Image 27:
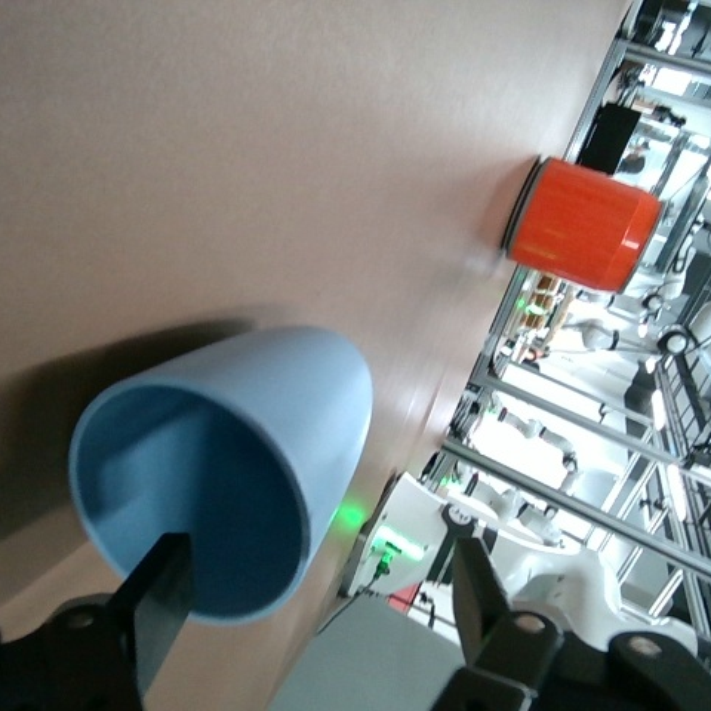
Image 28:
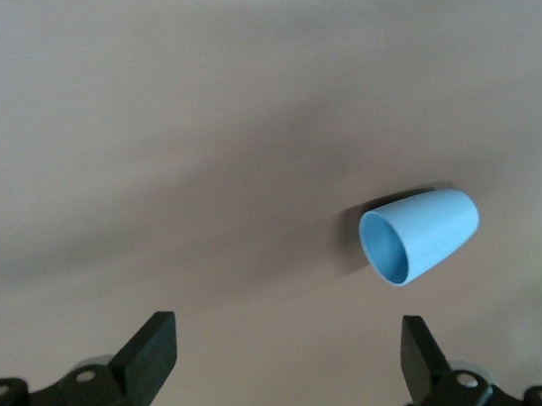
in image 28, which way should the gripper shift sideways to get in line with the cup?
Right.

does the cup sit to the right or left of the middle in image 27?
Left.

